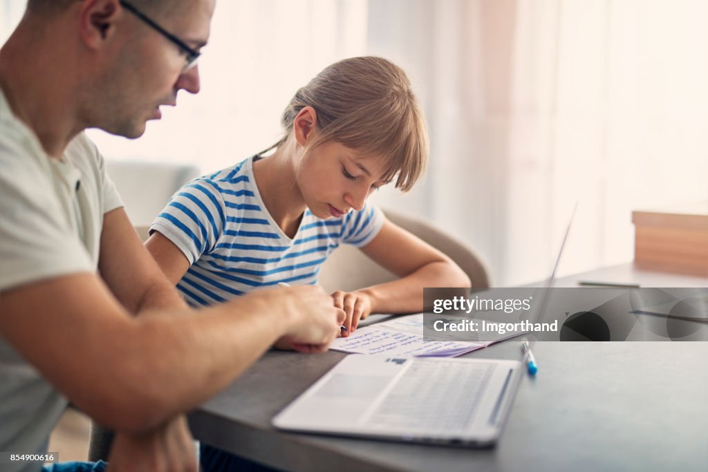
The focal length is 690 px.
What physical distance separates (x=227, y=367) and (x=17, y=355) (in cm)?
31

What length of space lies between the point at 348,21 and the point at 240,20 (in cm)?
52

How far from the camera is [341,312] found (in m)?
1.18

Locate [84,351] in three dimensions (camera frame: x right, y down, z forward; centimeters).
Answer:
(-24, 10, 62)

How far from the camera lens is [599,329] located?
1.17 meters

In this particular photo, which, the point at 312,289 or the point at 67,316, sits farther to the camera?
the point at 312,289

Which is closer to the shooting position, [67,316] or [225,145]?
[67,316]

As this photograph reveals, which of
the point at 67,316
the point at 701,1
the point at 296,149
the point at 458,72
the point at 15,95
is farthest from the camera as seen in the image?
the point at 458,72

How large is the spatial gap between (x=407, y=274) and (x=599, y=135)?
5.82 feet

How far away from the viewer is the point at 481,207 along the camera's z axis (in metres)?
3.33

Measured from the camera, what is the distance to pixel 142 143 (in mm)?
2697

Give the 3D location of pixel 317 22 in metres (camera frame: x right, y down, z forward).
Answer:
(-0.16, -0.90, 2.90)

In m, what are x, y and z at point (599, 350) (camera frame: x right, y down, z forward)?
(0.38, 0.18, 1.07)

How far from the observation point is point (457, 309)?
1.41 metres

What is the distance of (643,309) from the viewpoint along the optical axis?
1338 millimetres

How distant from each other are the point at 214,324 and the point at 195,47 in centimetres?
37

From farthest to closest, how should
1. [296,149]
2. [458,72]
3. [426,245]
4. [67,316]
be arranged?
[458,72] → [426,245] → [296,149] → [67,316]

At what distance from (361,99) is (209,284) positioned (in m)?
0.49

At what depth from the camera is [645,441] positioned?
71 centimetres

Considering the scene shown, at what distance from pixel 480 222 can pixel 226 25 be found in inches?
59.0

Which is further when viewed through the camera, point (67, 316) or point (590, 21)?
point (590, 21)

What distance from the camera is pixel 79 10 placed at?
2.58 ft

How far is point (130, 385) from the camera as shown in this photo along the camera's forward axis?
63cm
